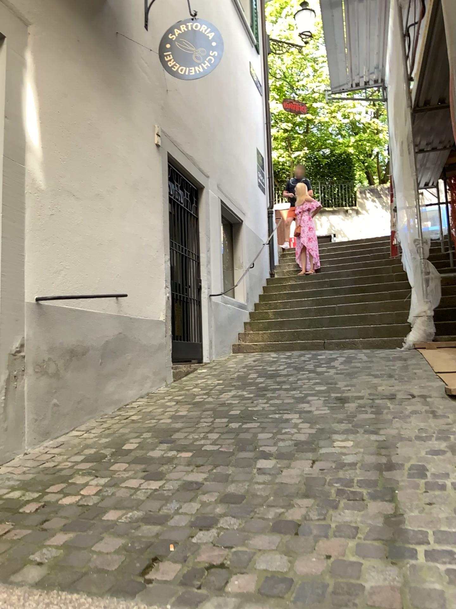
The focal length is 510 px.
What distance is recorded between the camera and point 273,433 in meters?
2.83

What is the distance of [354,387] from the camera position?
3785 mm

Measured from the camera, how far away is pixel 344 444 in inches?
98.5

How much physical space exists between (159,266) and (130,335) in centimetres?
84

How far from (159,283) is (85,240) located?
3.81 feet

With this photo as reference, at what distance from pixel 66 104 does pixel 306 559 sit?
10.5 ft

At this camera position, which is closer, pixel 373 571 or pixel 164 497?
pixel 373 571

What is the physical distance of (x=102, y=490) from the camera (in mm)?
2176

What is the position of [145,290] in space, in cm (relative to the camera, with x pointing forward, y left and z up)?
(439, 73, 11)

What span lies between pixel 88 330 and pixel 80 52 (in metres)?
2.02

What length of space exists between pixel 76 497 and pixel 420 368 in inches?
126

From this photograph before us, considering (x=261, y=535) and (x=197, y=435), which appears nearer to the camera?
(x=261, y=535)

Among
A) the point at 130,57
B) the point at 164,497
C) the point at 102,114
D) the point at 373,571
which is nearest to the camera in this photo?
the point at 373,571

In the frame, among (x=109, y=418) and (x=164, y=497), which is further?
(x=109, y=418)

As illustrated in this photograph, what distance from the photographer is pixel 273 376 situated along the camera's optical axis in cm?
464

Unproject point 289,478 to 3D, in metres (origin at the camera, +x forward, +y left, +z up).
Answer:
(2.14, -0.26, -0.74)

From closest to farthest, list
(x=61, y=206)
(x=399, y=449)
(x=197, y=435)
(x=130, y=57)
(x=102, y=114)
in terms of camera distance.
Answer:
(x=399, y=449) < (x=197, y=435) < (x=61, y=206) < (x=102, y=114) < (x=130, y=57)

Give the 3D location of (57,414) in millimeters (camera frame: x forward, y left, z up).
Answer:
(3137, 1065, -687)

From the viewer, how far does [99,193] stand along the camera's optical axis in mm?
3822

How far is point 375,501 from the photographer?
183 centimetres

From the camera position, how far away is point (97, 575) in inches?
58.7

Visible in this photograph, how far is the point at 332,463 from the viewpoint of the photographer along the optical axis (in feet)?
7.41

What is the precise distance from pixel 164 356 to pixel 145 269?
0.87 meters
